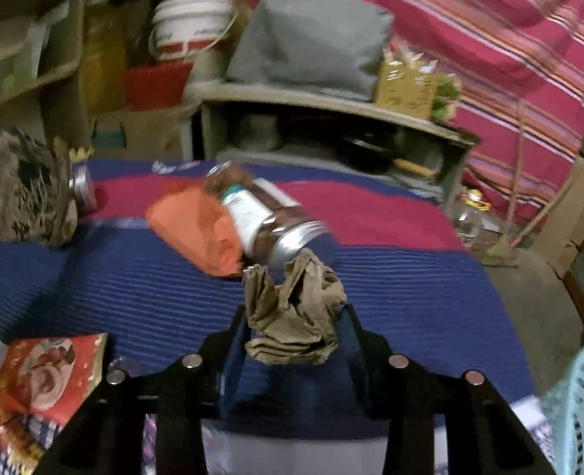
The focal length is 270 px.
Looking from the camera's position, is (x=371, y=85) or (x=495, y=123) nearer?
(x=371, y=85)

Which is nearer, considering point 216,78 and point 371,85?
point 371,85

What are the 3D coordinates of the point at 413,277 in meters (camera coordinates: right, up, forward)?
(0.109, -0.036, 0.217)

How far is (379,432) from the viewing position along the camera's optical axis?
0.121 metres

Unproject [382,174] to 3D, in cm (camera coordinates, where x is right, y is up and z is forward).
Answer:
(26.6, 18.6, 73.1)

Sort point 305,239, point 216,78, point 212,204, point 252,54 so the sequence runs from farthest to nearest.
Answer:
point 216,78 > point 252,54 > point 212,204 > point 305,239

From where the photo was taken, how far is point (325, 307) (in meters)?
0.101

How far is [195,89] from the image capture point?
72.5 centimetres

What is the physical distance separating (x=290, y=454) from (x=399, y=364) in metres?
0.097

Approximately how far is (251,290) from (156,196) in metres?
0.243

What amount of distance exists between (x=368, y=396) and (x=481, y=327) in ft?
0.589

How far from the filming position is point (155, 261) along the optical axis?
0.218 meters

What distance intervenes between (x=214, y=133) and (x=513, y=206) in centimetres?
133.7

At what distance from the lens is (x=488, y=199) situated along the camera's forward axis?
102.5 cm

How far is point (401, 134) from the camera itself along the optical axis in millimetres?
750

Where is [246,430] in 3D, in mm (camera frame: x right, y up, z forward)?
(-26, -110, 120)

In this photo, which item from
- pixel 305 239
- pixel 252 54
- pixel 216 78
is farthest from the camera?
pixel 216 78

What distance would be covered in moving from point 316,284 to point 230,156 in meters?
0.730

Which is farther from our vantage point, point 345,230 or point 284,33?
point 284,33

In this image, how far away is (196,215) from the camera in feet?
0.814

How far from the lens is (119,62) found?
612mm

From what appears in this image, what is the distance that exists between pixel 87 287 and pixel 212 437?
0.170 metres

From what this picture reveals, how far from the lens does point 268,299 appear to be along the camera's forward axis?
0.105 meters
